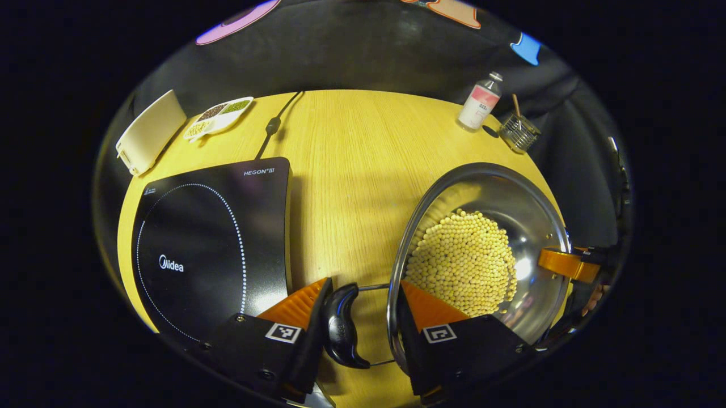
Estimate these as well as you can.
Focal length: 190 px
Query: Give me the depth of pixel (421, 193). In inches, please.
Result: 8.9
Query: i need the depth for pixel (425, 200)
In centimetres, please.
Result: 13.0
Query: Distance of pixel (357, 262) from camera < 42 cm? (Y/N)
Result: Y
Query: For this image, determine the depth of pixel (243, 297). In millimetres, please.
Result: 103
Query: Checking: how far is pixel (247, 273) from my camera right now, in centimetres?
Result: 11.2
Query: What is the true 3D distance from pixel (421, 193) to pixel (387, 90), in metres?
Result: 0.354
